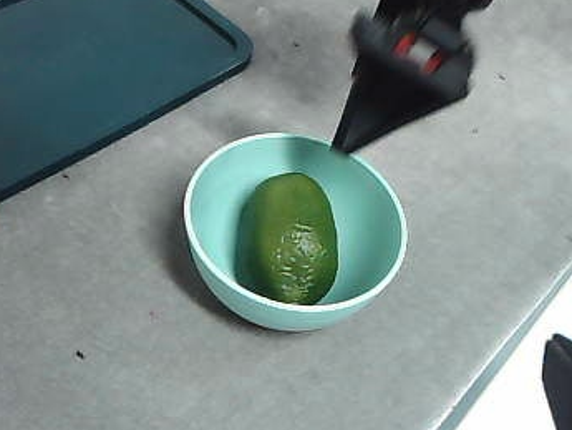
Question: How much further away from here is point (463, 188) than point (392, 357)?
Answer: 9.0 centimeters

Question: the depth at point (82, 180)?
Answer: 46.2 centimeters

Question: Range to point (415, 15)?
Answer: 38.2 centimeters

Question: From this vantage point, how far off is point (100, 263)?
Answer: 42.7 centimeters

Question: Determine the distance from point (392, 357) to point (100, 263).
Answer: 17.2 centimeters

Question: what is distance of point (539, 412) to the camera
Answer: 41.6 centimeters

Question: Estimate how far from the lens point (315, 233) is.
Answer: 41.6 centimeters

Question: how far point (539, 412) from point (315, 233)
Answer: 15.3 centimeters

